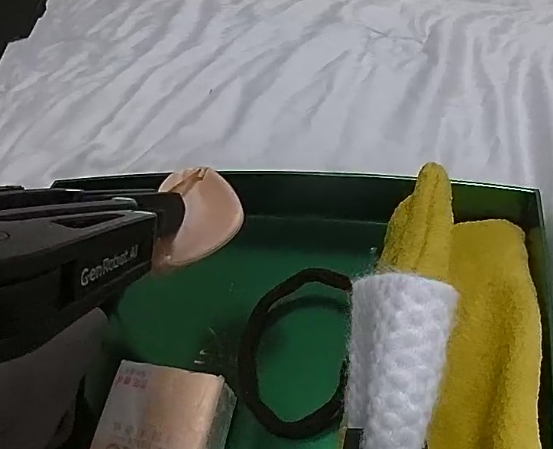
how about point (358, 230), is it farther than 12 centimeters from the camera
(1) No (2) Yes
(2) Yes
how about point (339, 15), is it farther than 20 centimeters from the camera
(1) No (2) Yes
(2) Yes
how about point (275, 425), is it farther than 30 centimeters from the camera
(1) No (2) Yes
(1) No
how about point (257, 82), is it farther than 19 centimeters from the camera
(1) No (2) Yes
(2) Yes
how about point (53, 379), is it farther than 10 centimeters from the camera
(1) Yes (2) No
(1) Yes
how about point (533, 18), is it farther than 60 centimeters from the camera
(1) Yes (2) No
(2) No
